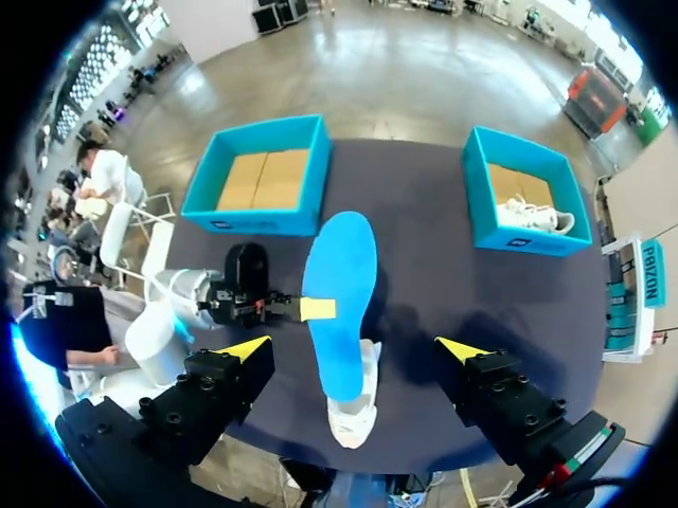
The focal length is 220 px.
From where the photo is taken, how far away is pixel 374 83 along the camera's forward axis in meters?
1.77

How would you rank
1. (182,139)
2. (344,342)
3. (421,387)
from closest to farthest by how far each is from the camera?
(344,342) < (421,387) < (182,139)

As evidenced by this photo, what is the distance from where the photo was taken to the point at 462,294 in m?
0.49

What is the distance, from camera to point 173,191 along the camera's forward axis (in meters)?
1.71

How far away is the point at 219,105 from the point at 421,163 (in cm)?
296.9

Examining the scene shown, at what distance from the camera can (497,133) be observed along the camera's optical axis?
445 mm

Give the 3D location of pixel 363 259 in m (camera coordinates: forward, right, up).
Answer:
(0.264, 0.012, 0.001)

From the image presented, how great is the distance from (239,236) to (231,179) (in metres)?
0.22

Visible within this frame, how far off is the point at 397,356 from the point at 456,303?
188 mm

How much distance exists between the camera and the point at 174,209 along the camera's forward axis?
1649 mm

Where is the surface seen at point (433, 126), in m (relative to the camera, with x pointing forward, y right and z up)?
(1.564, 0.677, 1.138)

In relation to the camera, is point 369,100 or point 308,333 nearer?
point 308,333

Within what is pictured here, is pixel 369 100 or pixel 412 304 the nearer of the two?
pixel 412 304

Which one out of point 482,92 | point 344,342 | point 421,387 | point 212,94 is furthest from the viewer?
point 212,94

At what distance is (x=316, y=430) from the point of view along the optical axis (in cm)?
44.6

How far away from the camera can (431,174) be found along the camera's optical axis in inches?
22.74

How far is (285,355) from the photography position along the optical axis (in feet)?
1.64

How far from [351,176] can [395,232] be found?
0.679 ft

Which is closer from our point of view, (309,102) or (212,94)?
(309,102)

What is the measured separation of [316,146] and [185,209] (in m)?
0.39

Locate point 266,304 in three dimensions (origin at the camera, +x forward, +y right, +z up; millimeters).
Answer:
(256, -108, -54)

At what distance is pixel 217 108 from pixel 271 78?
79.4 centimetres

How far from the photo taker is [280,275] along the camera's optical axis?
54.9cm
